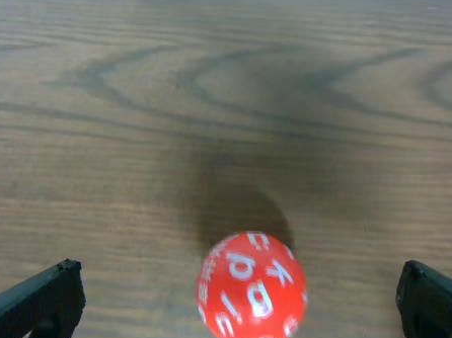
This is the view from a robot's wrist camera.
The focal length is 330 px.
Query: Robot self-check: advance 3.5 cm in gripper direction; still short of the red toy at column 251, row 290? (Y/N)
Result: Y
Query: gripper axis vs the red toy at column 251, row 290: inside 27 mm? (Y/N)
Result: N
